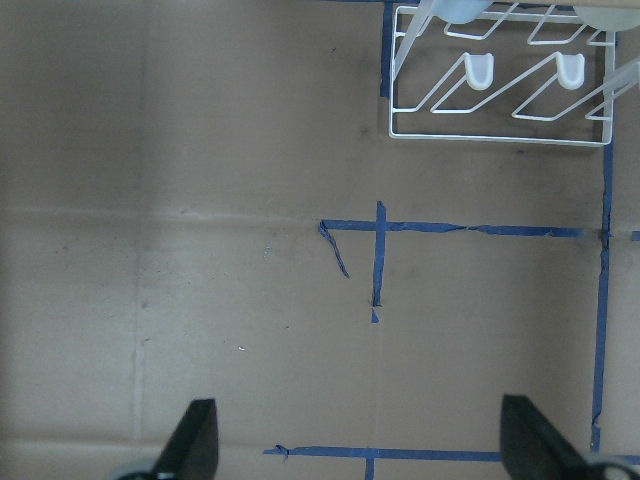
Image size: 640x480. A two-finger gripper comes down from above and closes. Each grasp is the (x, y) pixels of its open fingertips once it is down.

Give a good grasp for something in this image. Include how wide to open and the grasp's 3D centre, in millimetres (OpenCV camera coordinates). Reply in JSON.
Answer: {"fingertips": [[440, 58], [487, 105]], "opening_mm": 50, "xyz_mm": [108, -120, 354]}

